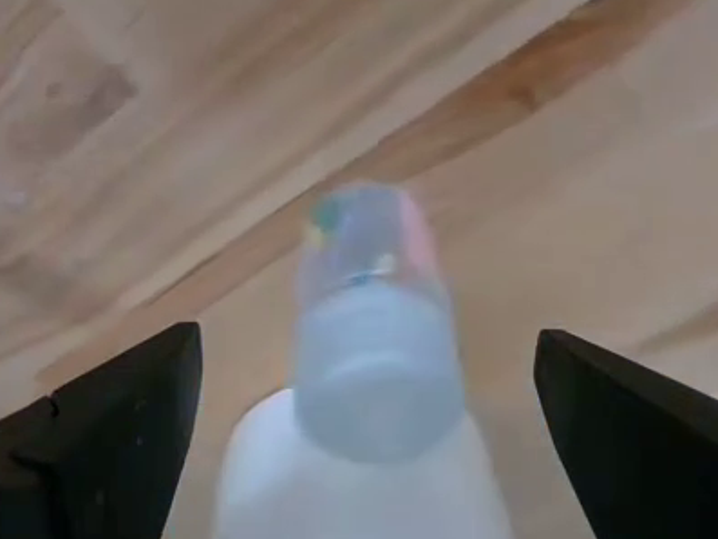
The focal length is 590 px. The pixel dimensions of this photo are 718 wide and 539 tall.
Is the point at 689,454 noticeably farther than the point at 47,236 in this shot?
No

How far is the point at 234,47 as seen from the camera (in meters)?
0.13

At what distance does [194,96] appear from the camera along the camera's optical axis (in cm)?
13.2

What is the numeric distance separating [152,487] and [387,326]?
4.6 centimetres

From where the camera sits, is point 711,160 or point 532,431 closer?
point 711,160

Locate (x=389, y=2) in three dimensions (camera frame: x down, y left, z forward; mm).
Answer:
(-57, -6, 124)

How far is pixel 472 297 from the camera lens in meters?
0.17

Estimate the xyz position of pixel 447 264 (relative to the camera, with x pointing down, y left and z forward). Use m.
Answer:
(-0.001, -0.025, 0.166)

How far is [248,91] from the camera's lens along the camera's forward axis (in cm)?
13.2

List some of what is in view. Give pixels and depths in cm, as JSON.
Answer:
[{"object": "white pill bottle", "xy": [364, 451], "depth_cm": 11.8}]

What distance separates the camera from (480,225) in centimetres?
15.9

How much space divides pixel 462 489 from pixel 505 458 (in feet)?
0.22

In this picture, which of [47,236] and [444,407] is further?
[47,236]

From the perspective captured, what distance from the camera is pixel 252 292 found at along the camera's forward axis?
0.543 feet

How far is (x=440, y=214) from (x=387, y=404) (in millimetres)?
64

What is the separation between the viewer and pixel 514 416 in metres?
0.21

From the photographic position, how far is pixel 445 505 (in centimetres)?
15.1
